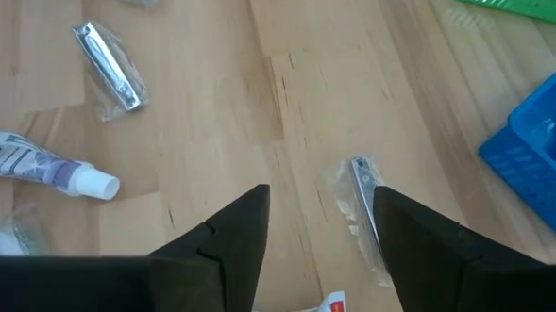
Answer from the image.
Quick one: fingertip distance to the white toothpaste tube near (29, 164)?
7.4 inches
